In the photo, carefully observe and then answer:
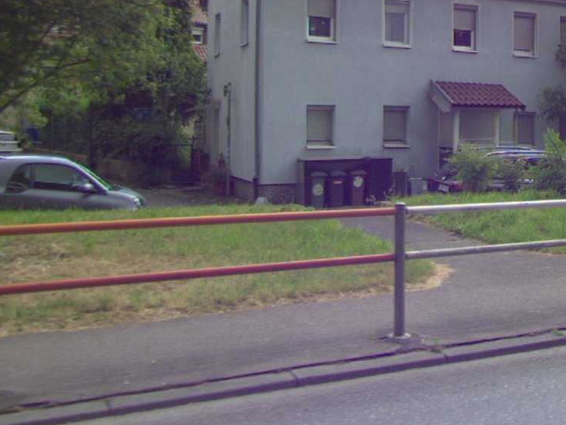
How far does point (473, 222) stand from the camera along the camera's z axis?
32.4 ft

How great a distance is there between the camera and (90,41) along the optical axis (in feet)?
21.4

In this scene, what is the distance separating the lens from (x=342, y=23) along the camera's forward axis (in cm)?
1995

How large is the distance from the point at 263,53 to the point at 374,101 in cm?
332

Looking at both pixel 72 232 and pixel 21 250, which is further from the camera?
pixel 72 232

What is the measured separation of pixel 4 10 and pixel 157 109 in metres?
20.2

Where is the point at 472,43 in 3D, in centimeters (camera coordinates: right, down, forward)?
(549, -476, 2122)

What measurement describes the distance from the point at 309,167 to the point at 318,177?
0.40 meters

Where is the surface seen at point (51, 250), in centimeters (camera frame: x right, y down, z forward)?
(-208, 31, 769)

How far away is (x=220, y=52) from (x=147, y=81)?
16.1m

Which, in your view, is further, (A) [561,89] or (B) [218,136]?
(B) [218,136]

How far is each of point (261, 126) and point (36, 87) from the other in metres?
11.8

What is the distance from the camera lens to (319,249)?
25.1 feet

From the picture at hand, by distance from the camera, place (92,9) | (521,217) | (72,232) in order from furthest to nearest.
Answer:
(521,217)
(72,232)
(92,9)

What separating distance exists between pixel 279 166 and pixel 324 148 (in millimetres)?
1296

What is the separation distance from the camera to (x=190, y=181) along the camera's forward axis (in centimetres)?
2478

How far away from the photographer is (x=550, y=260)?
744 centimetres

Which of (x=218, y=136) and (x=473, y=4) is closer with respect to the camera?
(x=473, y=4)

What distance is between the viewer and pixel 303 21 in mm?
19885

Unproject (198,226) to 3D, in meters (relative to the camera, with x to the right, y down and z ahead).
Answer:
(-0.94, 0.14, 9.25)

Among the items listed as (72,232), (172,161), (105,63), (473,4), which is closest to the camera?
(105,63)

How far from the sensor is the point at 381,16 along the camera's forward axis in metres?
20.4

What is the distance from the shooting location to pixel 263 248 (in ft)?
25.3
